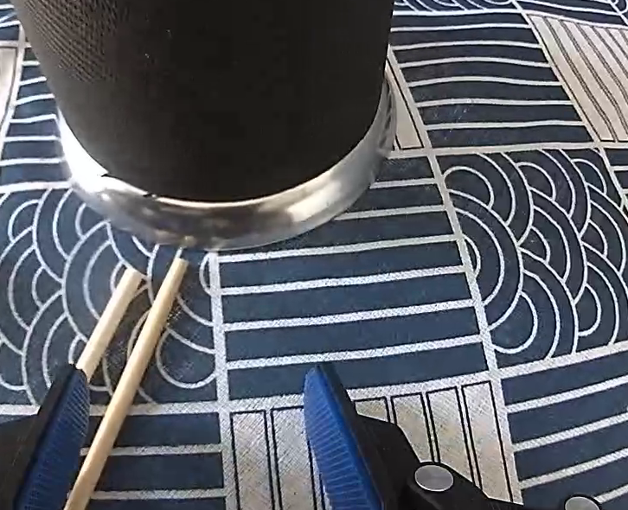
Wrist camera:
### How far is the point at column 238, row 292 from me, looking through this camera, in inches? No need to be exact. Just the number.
6

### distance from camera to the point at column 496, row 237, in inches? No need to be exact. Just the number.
6

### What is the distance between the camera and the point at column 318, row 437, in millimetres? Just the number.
109

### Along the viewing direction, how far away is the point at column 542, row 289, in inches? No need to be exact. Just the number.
6

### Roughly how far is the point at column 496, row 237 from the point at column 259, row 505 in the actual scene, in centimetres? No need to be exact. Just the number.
10

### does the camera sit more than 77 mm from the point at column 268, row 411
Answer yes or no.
Yes.

